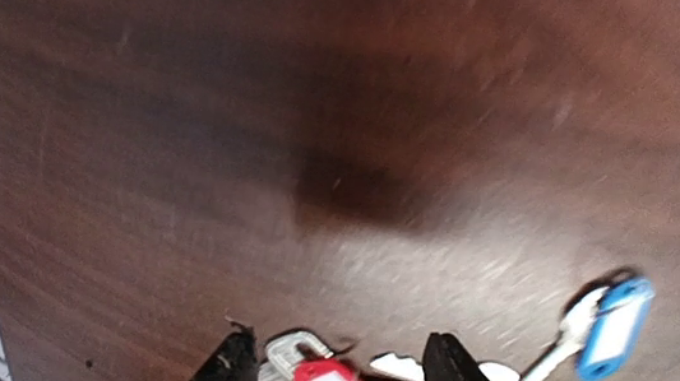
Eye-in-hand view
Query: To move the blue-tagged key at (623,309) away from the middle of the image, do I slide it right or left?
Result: Right.
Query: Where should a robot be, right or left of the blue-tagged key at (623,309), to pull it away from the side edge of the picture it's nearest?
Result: Left.
